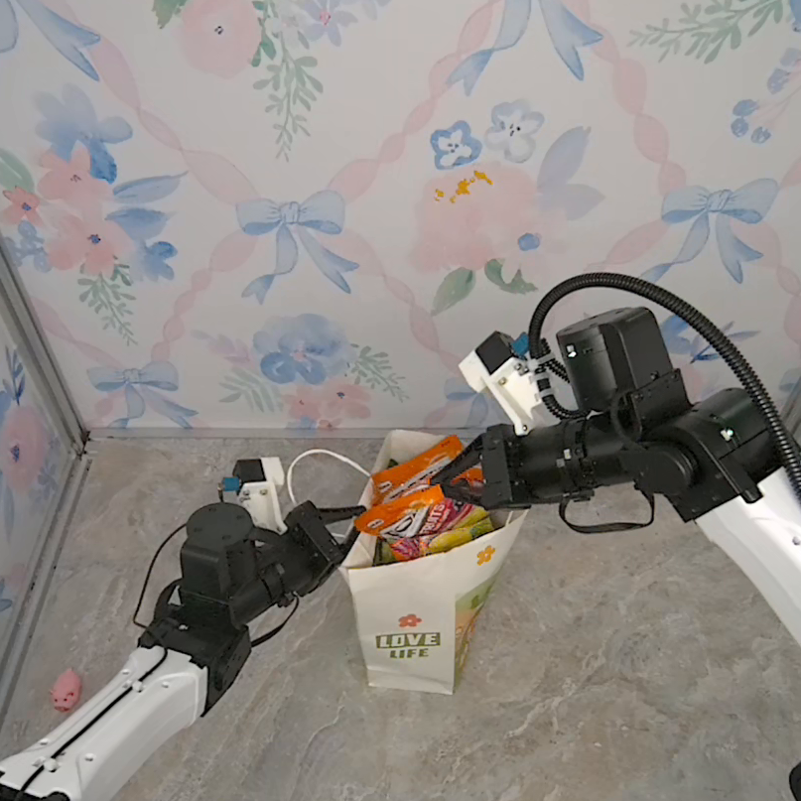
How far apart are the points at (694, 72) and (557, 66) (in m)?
0.157
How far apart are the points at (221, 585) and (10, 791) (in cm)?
22.9
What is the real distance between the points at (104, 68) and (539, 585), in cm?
83.6
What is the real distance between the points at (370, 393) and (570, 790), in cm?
66.5
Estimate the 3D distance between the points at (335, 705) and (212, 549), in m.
0.388
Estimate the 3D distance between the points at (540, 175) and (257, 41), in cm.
37.1
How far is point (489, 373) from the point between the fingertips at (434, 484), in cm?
11.5
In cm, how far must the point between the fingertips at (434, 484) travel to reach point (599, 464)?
16.5
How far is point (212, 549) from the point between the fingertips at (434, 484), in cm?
20.3
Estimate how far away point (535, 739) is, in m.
0.907
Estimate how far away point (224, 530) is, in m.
0.638
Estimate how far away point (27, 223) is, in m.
0.980
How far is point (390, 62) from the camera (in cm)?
84.7
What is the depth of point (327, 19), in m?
0.814
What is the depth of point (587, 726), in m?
0.918
